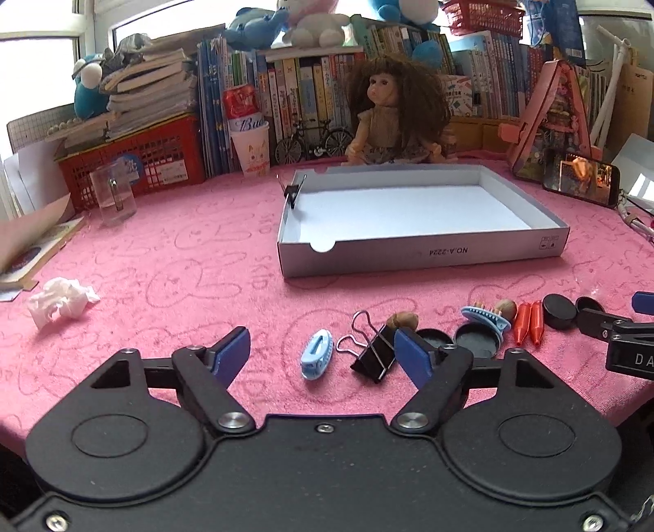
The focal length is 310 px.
How far back from the lens is the spot at pixel (122,341)? (in m) Number only.

0.207

What distance is there between the spot at pixel (256,377) and the spot at pixel (276,271)? (in m) Number only.

0.118

need distance the spot at pixel (437,276) to the spot at pixel (296,341)
(in m) Number only.

0.135

nearer the camera? the spot at pixel (350,222) or the spot at pixel (296,341)

spot at pixel (296,341)

